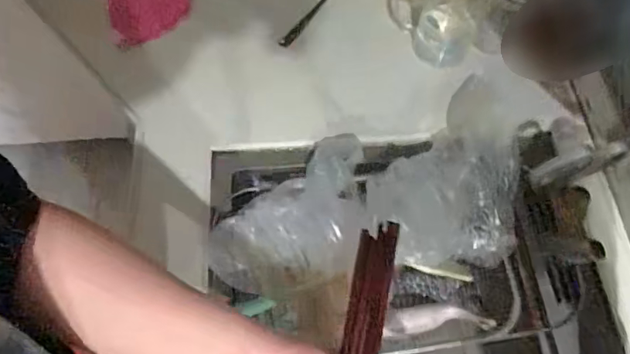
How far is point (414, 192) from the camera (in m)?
0.512
